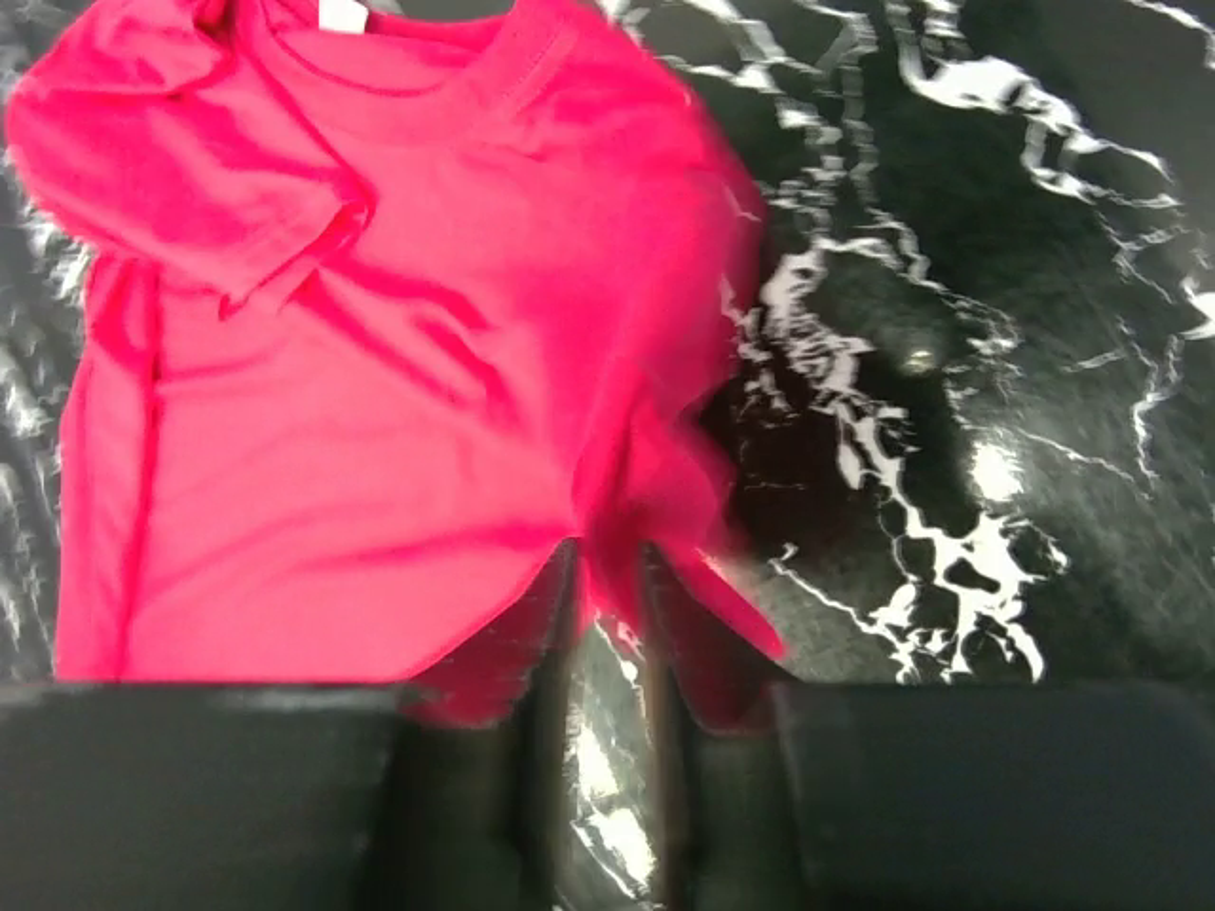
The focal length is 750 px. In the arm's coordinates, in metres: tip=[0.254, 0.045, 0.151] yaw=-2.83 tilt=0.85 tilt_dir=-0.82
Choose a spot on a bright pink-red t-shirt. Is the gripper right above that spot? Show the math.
Bright pink-red t-shirt: at (424, 270)
Where the gripper would land: (774, 472)
Offset right in the image ~ -0.146 m
Offset up in the image ~ 0.081 m
Image right, in the arm's axes = (cos(yaw), sin(yaw)) = (cos(-2.83), sin(-2.83)) = (-0.952, -0.307)
Image up, in the arm's axes = (-sin(yaw), cos(yaw)) = (0.307, -0.952)
Move = offset right * image right + offset up * image up = -0.146 * (-0.952, -0.307) + 0.081 * (0.307, -0.952) = (0.164, -0.032) m
Target = tip + move = (0.254, 0.045) + (0.164, -0.032) = (0.418, 0.013) m
Length of the move = sqrt(0.164**2 + (-0.032)**2) = 0.167 m
Lined up (within 0.02 m)? 0.167 >= 0.02, so no
